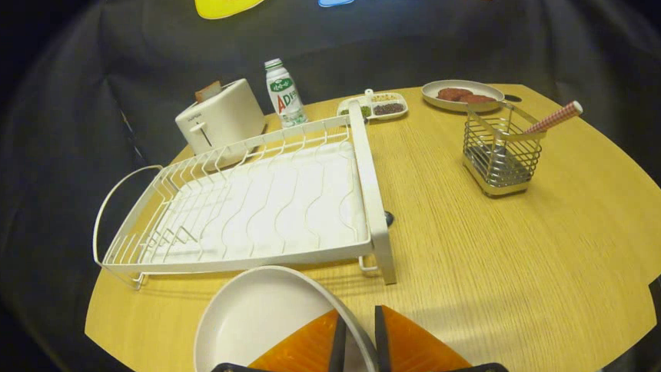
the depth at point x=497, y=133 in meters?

Approx. 0.21 metres

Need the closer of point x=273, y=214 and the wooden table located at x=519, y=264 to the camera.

The wooden table located at x=519, y=264

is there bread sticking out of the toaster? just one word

yes

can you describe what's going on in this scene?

a gripper with orange fingers is holding or reaching for a white plate next to an empty white dish rack on a light table. behind the rack there's a toaster with bread in it and a white and green bottle, and further right there's a sectioned dish, a pan with reddish-brown food and a wire utensil basket. the background is covered in dark fabric.

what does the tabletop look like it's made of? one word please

wood

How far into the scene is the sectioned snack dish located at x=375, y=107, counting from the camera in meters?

Approx. 0.55 metres

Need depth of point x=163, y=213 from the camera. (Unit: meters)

Approx. 0.42 metres

